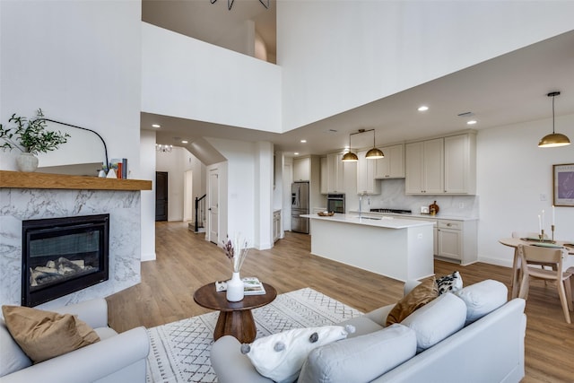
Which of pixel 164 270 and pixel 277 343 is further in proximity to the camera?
pixel 164 270

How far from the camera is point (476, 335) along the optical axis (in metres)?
1.47

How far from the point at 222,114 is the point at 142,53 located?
1.46m

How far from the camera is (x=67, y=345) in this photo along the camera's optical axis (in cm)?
137

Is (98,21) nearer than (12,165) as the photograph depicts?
No

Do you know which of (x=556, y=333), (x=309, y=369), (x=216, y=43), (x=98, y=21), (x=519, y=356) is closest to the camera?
(x=309, y=369)

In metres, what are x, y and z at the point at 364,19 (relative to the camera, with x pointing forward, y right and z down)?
(3.77, 1.05, -2.33)

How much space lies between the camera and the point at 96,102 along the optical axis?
3.68m

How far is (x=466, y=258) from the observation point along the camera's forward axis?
529 cm

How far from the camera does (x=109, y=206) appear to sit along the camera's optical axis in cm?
379

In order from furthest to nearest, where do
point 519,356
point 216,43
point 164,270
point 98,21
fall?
point 216,43 > point 164,270 > point 98,21 > point 519,356

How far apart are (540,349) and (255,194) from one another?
545cm

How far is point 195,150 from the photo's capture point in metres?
7.35

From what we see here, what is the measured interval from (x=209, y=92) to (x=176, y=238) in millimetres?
4912

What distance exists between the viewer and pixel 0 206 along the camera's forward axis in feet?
8.99

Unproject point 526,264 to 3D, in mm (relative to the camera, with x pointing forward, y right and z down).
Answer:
(3295, 2827, 859)

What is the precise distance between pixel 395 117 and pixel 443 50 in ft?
5.42

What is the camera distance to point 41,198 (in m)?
3.05

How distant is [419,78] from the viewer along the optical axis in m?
3.15

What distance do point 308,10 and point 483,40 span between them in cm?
324

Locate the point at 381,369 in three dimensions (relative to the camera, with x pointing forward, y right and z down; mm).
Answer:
(1113, 378, 710)

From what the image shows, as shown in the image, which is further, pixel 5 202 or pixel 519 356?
pixel 5 202

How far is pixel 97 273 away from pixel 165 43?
3.51 meters
